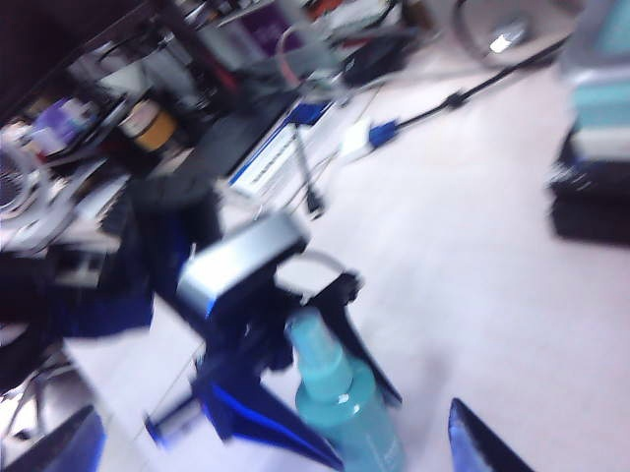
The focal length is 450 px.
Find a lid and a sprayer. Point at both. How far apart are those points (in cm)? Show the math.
Lid: at (313, 339), depth ≈ 23.8 cm
Sprayer: at (349, 413), depth ≈ 24.1 cm
Offset across the image ≈ 4.5 cm
Depth offset = 24.1 − 23.8 = 0.3 cm
Straight-line distance = √(offset across the image² + depth offset²) = √(4.5² + 0.3²) = 4.5 cm
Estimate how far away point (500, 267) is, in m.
0.347
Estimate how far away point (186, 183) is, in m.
0.325
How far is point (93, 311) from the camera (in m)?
0.315
